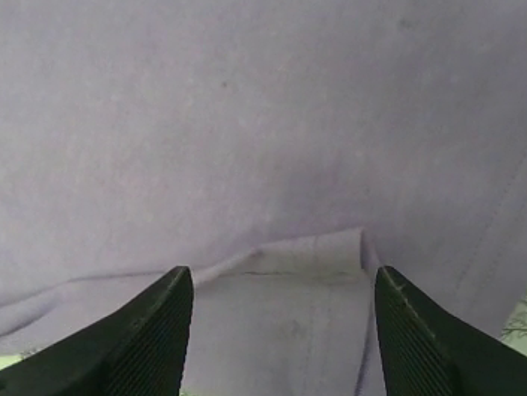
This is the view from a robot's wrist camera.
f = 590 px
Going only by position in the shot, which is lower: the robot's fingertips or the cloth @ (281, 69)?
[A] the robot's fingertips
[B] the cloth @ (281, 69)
A
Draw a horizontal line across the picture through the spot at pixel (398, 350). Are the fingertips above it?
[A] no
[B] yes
B
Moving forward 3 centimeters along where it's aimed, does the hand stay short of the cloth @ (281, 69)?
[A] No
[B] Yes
B
